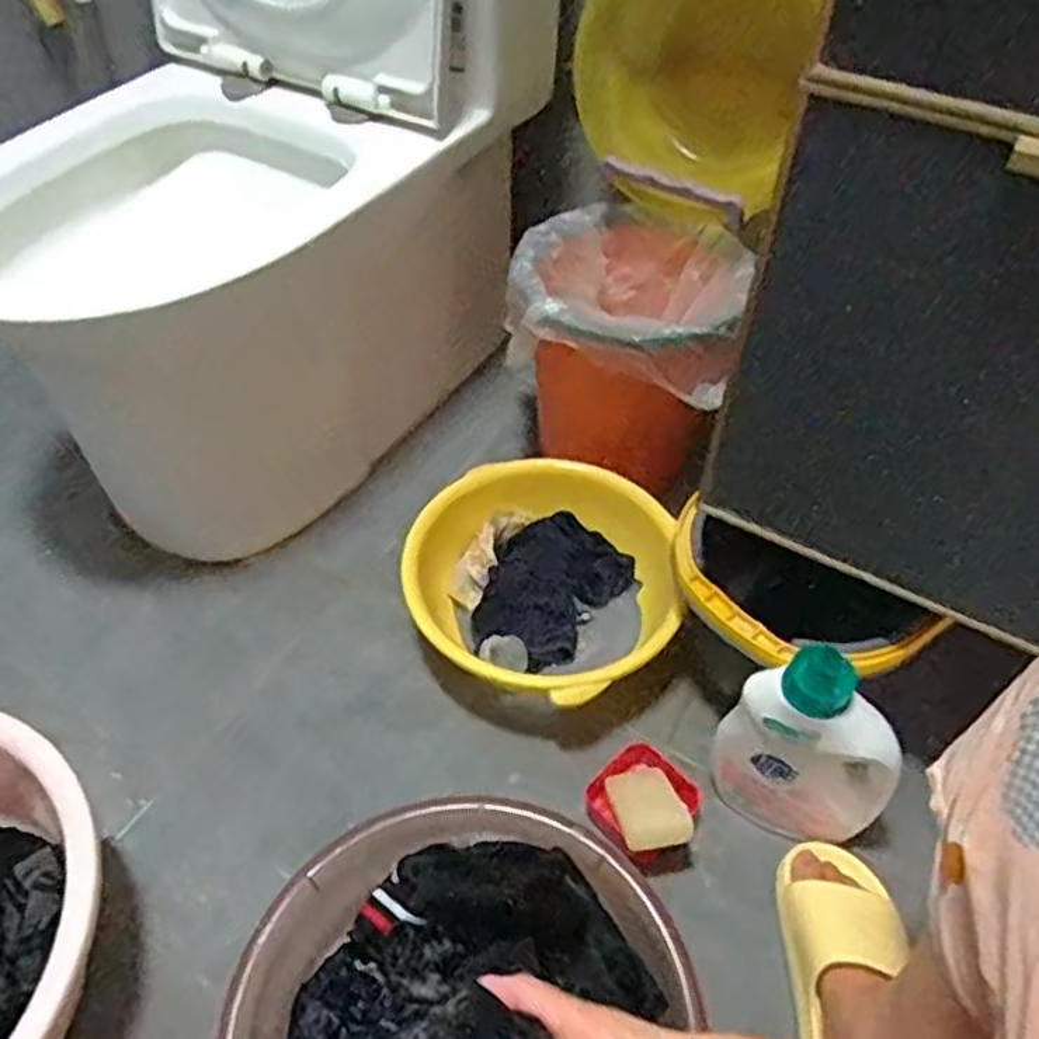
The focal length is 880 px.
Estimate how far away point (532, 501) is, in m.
0.928
